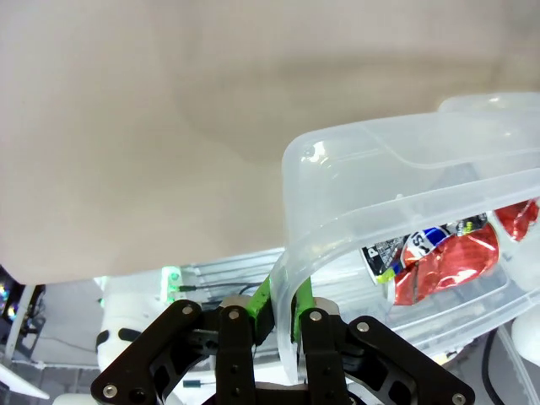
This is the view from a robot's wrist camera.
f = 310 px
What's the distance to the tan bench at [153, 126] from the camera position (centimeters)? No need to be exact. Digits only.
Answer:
28
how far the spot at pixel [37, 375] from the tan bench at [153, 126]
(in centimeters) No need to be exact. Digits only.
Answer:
386
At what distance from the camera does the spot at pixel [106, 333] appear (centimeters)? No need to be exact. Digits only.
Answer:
44
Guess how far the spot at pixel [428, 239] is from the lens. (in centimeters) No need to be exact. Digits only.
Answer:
22
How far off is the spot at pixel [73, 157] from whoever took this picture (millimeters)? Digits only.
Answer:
280
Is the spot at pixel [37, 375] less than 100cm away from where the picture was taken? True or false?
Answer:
False
